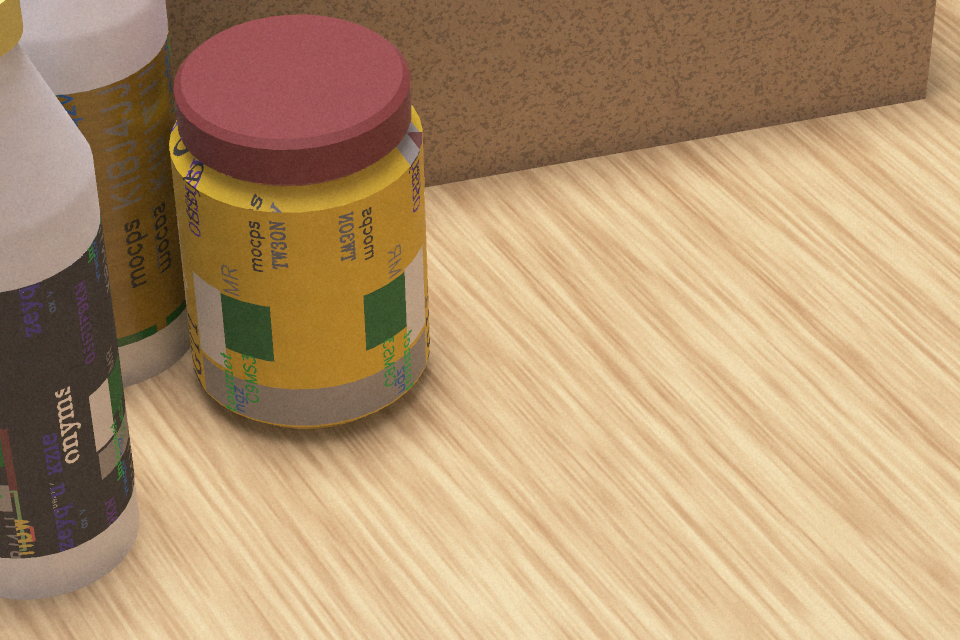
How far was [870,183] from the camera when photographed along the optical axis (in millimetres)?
834

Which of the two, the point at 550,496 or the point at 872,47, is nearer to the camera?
the point at 550,496

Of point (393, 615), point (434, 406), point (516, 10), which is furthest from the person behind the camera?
point (516, 10)

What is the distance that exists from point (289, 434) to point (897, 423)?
16.9 cm

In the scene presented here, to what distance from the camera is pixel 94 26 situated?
2.263 feet

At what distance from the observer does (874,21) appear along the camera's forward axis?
0.844m

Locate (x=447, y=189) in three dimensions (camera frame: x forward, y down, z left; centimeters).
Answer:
(83.5, -4.1, 1.0)

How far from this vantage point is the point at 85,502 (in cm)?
68.5

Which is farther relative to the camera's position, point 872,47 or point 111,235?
point 872,47

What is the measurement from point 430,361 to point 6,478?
0.147m

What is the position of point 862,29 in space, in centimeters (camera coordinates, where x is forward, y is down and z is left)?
(84.5, -9.2, -12.1)

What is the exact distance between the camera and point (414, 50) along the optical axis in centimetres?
80.3

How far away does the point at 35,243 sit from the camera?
0.630 meters

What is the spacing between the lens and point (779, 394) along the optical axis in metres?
0.757

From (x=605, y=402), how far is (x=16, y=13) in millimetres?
221

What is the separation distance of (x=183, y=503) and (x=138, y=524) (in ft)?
0.048

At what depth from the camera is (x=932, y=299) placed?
2.589 feet
